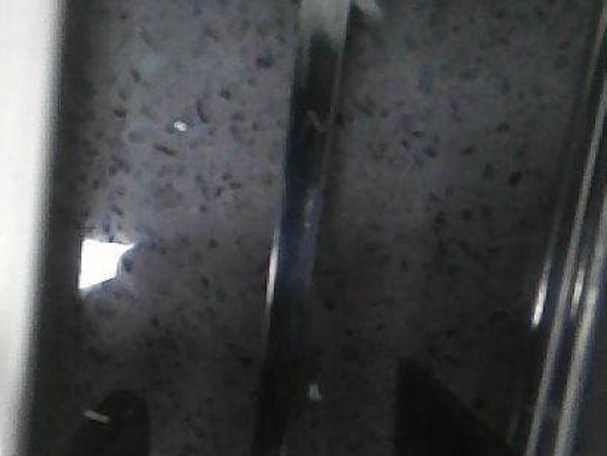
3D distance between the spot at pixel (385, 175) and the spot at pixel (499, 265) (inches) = 1
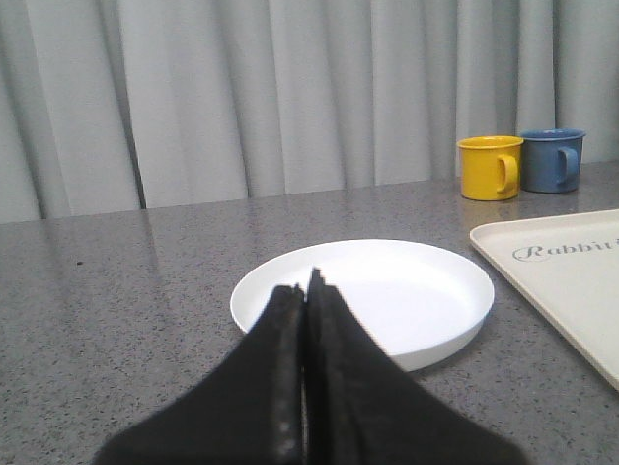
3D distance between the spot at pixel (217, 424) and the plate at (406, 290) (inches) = 13
